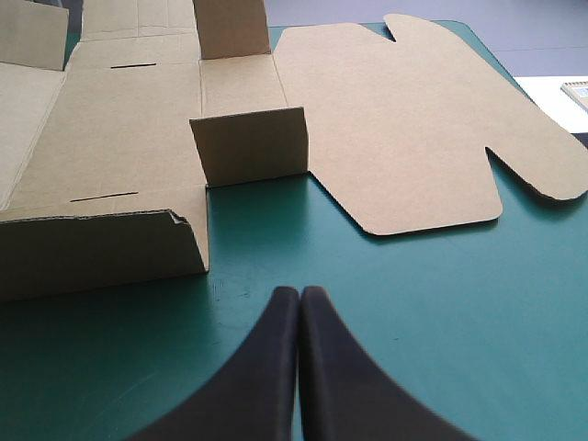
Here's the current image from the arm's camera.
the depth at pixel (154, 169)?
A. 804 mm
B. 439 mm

B.

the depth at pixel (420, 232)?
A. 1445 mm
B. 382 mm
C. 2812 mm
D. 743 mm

B.

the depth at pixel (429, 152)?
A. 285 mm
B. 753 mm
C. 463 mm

C.

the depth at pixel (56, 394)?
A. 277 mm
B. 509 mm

A.

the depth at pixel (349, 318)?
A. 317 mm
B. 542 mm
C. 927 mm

A.

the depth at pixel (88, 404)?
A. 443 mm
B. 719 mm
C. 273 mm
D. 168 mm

C.

